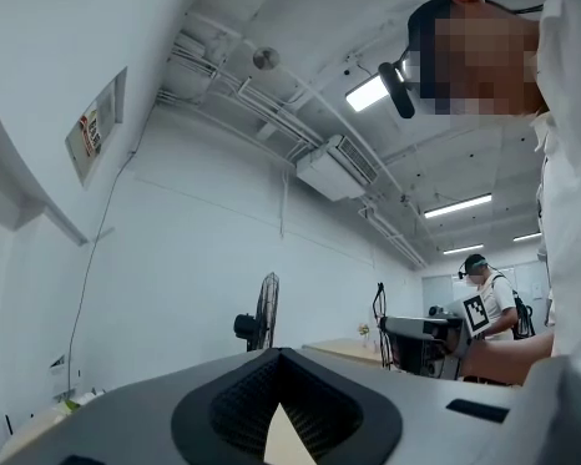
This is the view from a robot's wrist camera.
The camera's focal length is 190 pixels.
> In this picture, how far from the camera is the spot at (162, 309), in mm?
Approx. 1223 mm
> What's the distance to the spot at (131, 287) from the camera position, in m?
Approx. 1.108 m
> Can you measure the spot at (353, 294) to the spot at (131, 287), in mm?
Approx. 3155 mm
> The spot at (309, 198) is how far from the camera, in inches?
Approx. 113.0 in
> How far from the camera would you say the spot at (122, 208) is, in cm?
Approx. 119.2 cm
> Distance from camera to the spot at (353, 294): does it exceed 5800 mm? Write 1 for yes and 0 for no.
0
